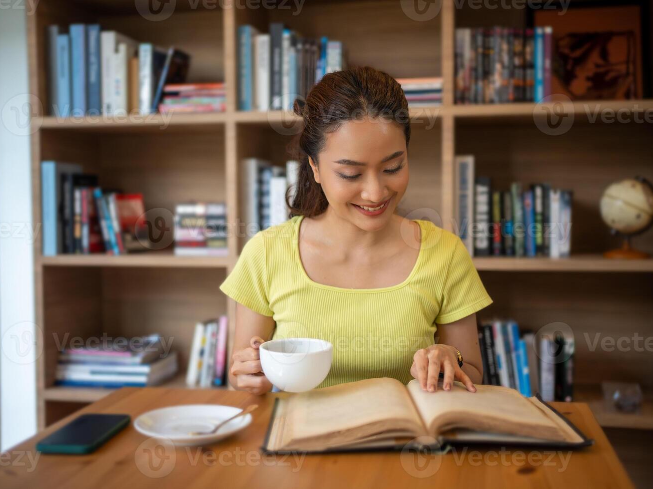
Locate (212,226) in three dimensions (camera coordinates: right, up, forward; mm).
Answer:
(-401, 64, 2116)

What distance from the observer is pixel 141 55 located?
6.94 ft

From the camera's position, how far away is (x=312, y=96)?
1.40 m

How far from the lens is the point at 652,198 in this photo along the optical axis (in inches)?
74.6

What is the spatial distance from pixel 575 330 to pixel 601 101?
32.5 inches

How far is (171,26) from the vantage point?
2.39 m

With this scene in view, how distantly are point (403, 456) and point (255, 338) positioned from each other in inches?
16.2

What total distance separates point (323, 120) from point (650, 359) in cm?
157

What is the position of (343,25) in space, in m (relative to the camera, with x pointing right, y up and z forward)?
(0.06, 0.83, 2.27)

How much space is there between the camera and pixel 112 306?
8.25 ft

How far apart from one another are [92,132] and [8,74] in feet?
1.35

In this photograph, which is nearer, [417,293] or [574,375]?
[417,293]

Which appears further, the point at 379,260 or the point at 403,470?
the point at 379,260

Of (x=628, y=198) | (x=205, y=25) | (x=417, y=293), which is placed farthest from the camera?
(x=205, y=25)

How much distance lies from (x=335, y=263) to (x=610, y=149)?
1.27 m

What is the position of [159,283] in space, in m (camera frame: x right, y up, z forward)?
(-0.69, -0.16, 2.48)

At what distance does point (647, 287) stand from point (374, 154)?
4.67 feet

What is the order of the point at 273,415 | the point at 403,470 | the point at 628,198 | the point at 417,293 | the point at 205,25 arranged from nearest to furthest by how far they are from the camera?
the point at 403,470
the point at 273,415
the point at 417,293
the point at 628,198
the point at 205,25

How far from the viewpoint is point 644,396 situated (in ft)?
6.75

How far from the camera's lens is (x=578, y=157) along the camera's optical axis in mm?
2171

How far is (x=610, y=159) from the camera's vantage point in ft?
7.05

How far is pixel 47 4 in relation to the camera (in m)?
2.17
